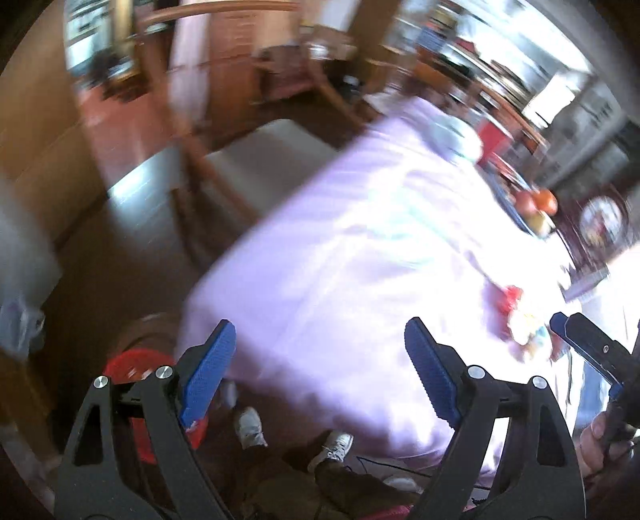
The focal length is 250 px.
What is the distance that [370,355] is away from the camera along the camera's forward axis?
0.24m

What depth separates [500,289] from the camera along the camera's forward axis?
364 mm

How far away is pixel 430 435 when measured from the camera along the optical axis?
0.21 meters

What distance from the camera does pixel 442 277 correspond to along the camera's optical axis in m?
0.33

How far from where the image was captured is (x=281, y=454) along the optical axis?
69.6 cm

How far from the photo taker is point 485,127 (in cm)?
49.2

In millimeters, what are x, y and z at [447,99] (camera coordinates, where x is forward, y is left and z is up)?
(1171, -797, 991)

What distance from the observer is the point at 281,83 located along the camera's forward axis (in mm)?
1346

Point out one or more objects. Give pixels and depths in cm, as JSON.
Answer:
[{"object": "grey seat", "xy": [259, 160], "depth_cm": 66.6}]

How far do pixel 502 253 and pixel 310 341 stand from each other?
442mm

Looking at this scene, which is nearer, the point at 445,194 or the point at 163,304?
the point at 445,194

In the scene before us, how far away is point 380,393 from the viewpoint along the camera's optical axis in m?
0.22

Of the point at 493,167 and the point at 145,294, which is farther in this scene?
the point at 145,294

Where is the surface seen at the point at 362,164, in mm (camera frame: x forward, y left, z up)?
(377, -67, 148)

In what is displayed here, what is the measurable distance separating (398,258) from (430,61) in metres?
3.77

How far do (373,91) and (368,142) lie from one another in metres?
1.31

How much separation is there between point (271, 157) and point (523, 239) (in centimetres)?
74.8

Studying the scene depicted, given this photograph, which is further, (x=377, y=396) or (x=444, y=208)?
(x=444, y=208)
